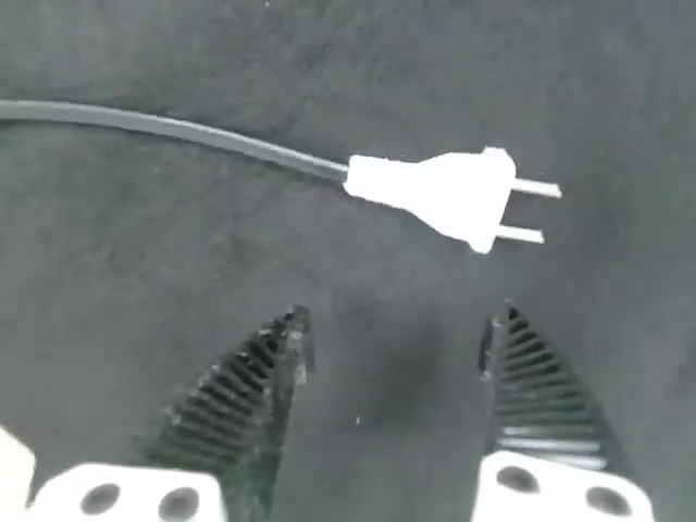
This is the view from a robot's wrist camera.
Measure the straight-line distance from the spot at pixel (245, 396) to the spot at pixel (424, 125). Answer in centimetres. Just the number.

8.3

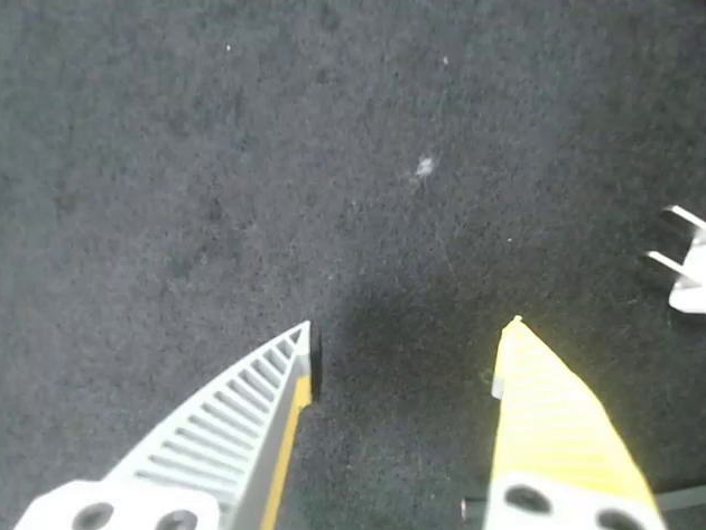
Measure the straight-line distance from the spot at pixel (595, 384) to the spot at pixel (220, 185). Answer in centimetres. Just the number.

11.3

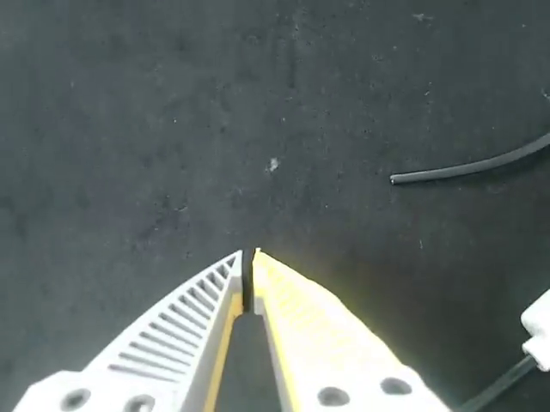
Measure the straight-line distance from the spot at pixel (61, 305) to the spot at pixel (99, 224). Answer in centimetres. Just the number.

4.1

